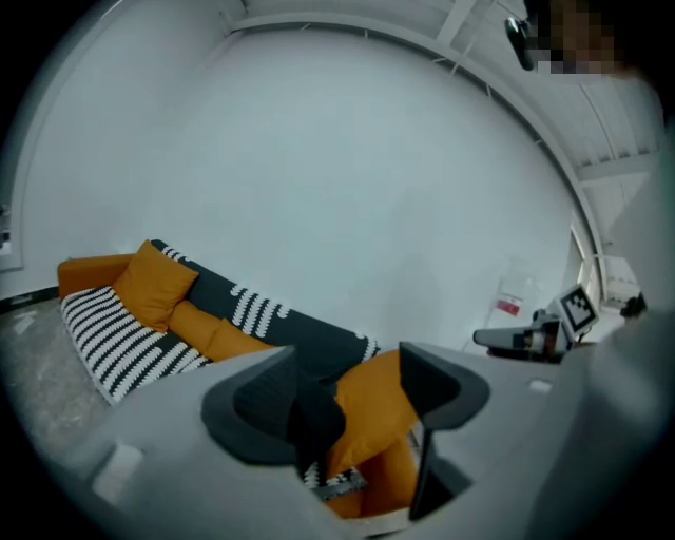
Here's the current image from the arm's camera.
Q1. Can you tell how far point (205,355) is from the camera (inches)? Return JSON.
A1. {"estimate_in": 20.4}

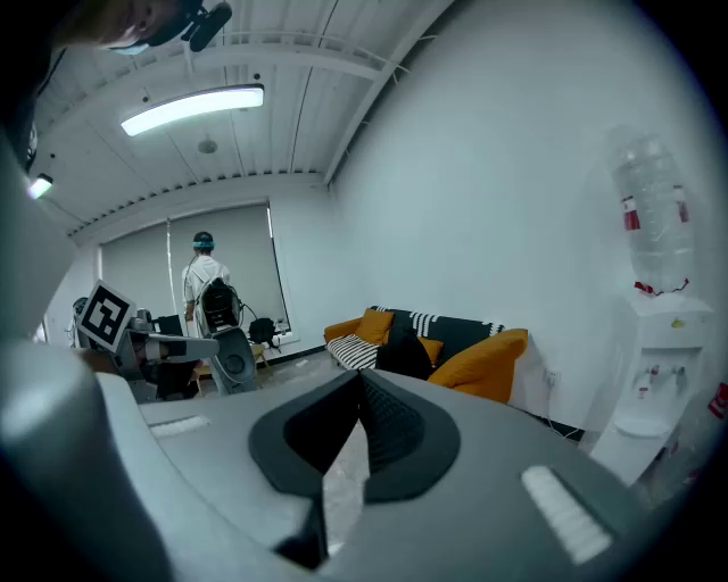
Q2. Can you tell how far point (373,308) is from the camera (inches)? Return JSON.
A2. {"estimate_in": 81.9}

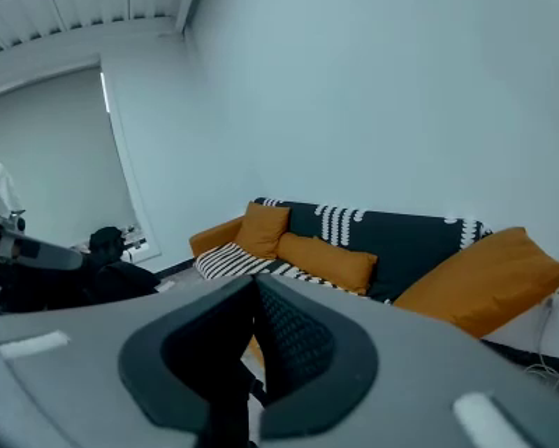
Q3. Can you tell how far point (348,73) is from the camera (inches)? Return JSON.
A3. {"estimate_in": 28.6}

